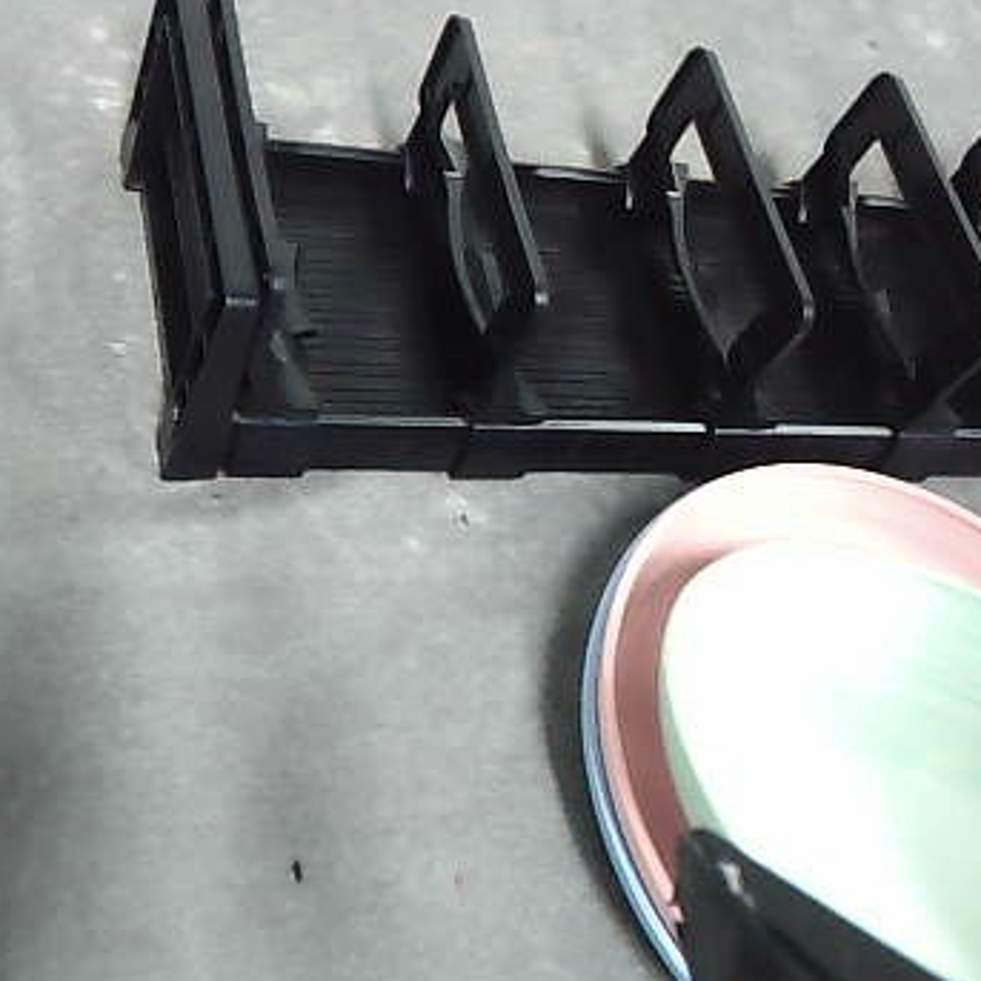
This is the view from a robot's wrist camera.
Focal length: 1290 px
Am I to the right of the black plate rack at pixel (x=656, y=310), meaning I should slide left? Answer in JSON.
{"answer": false}
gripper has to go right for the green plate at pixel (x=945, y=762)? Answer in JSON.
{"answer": true}
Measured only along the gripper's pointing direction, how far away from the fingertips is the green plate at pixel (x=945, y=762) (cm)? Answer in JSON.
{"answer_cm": 24.7}
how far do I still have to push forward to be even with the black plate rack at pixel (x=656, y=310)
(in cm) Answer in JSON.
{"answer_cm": 33.9}
